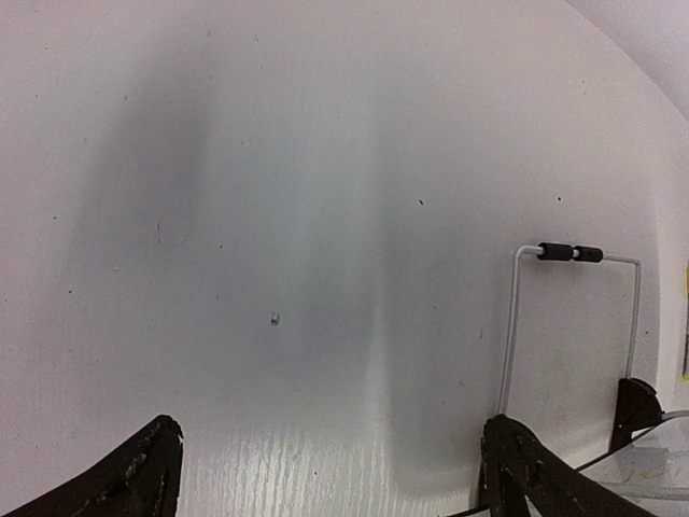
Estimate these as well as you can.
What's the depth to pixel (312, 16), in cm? Roughly 18.1 cm
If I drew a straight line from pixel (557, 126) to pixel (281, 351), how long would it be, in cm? Roughly 25.3 cm
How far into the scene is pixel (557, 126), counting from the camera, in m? Roughly 0.236 m
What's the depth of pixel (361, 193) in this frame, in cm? Roughly 17.2 cm
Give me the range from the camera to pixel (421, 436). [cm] Roughly 16.4 cm
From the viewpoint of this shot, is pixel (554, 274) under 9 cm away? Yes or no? No
